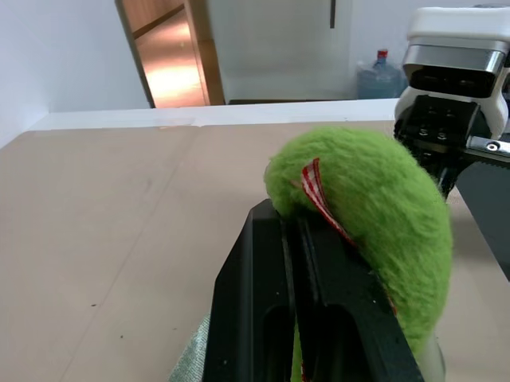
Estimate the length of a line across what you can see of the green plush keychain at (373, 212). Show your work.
True size ≈ 5.0 cm
Endpoints: (299, 136), (448, 290)
Apparent size = sqrt((448 - 299)^2 + (290 - 136)^2) = 214 px
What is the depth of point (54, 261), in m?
0.36
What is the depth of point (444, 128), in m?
0.18
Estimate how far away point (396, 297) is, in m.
0.07
